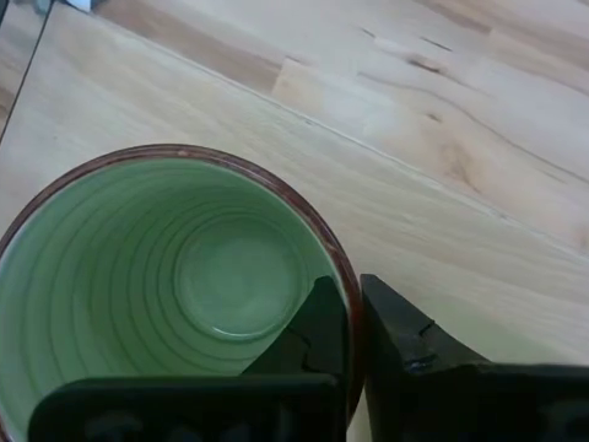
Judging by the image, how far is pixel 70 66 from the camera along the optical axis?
225mm

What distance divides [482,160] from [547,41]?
110 mm

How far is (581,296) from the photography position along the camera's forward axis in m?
0.196

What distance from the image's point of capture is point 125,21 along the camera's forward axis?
1.225 feet

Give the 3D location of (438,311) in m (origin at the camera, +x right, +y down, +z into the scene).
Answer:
(0.076, 0.047, 0.206)

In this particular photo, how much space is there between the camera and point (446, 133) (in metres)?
0.340

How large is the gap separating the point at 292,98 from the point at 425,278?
0.710 feet

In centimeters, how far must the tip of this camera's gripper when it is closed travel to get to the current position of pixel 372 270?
10.5

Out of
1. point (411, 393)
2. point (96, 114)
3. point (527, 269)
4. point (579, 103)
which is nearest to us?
point (411, 393)

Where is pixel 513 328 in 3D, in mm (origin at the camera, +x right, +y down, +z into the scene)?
(113, 55, 202)

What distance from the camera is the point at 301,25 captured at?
35.2 cm

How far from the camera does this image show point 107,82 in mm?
223

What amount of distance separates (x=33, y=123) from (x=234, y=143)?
119 mm

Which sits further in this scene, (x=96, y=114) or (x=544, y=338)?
(x=96, y=114)

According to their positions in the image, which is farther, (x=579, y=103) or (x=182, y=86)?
(x=579, y=103)

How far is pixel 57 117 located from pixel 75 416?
23.6cm

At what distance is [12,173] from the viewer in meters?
0.233

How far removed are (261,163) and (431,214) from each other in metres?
0.092

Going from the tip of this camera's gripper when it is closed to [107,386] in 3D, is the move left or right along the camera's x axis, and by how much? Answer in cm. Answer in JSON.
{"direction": "left", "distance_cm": 2.9}

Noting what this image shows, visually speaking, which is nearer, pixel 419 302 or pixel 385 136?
pixel 419 302

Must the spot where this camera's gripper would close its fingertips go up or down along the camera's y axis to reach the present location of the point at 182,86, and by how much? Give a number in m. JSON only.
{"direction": "up", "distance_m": 0.092}

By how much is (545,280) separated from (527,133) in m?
0.183

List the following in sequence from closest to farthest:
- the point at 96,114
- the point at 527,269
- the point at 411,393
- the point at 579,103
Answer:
the point at 411,393
the point at 527,269
the point at 96,114
the point at 579,103

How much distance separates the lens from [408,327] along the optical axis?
2.87 inches

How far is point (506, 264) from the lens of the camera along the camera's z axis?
0.655 feet

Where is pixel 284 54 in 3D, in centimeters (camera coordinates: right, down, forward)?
(-0.9, -14.8, 35.5)

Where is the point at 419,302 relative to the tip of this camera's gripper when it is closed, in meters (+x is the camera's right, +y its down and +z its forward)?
(0.053, 0.024, 0.099)
